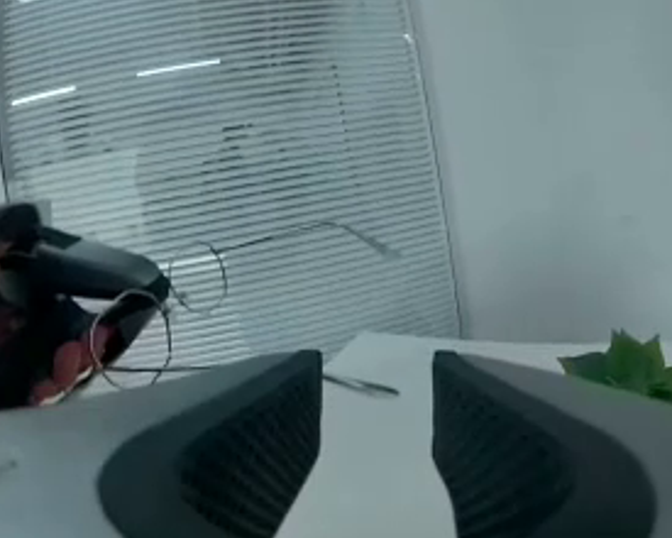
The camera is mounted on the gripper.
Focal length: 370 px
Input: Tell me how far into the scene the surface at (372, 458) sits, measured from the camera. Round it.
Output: 20 inches
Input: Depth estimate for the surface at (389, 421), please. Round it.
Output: 22 inches
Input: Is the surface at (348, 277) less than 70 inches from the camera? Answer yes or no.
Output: yes
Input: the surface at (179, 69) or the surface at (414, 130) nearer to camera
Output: the surface at (179, 69)
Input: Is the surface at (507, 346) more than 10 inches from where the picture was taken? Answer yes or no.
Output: yes
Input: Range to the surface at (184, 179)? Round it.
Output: 29 inches
